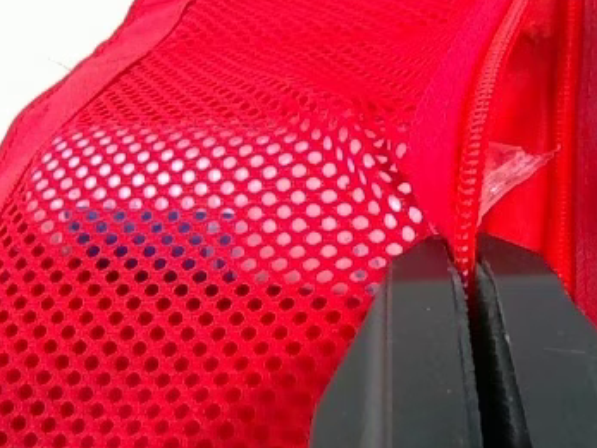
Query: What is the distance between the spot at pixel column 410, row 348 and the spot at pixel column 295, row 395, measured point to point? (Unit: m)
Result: 0.044
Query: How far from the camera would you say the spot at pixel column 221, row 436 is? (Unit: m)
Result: 0.108
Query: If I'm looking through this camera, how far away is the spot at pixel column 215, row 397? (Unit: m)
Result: 0.111
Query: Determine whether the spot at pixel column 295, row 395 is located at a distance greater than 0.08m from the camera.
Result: Yes.
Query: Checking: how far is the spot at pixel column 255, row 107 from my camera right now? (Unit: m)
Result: 0.148
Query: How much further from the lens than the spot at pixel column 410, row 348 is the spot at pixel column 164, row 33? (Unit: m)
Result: 0.136
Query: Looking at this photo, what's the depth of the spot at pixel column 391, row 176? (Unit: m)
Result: 0.118
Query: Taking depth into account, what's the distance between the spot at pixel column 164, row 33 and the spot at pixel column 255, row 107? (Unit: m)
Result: 0.070
